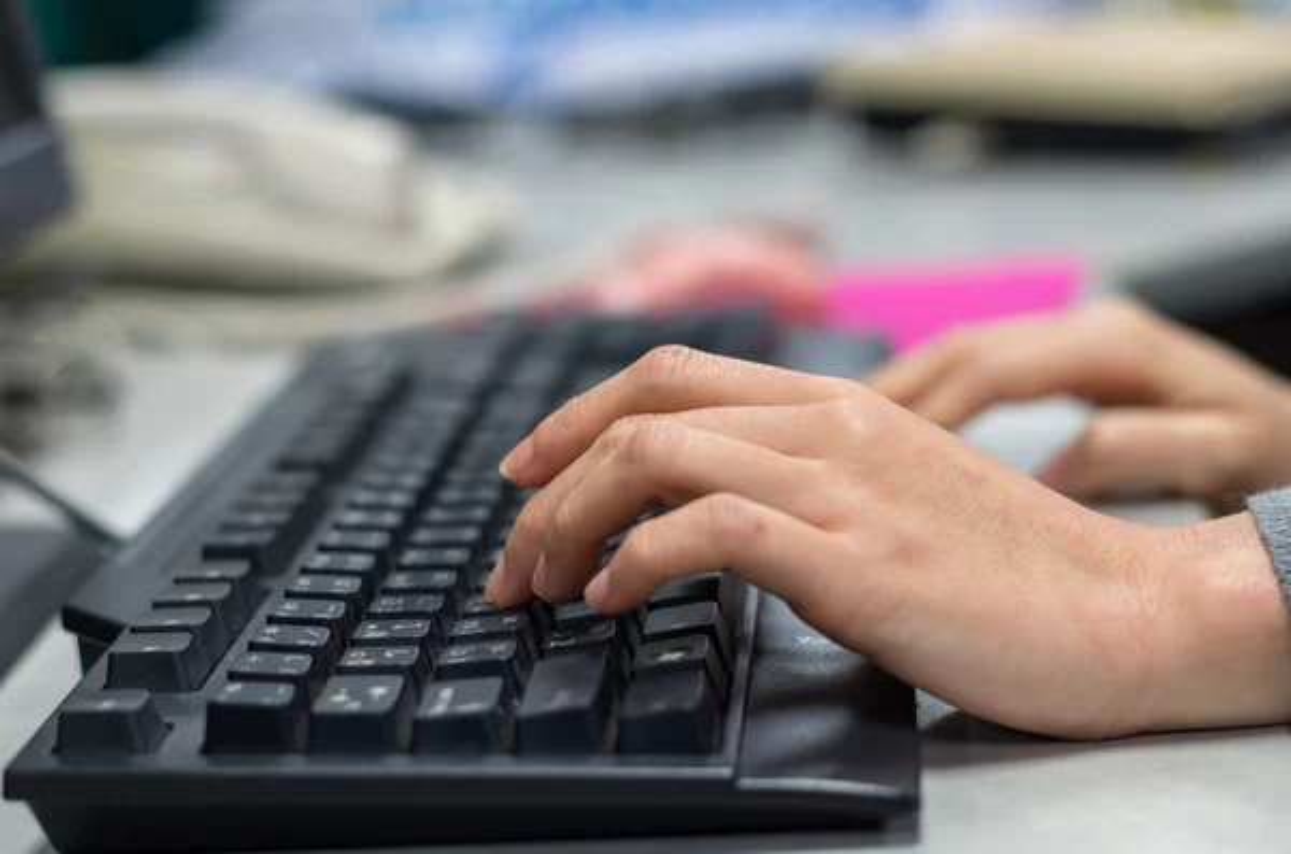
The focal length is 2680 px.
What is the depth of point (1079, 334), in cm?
61.8
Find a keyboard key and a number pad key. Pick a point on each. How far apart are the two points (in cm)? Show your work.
Keyboard key: pixel (110, 723), depth ≈ 43.8 cm
Number pad key: pixel (362, 715), depth ≈ 43.2 cm
Offset across the image ≈ 4.2 cm
Depth offset = 43.8 - 43.2 = 0.6 cm
Distance = √(offset across the image² + depth offset²) = √(4.2² + 0.6²) = 4.2 cm
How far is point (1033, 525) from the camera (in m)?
0.47
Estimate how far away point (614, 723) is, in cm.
43.7
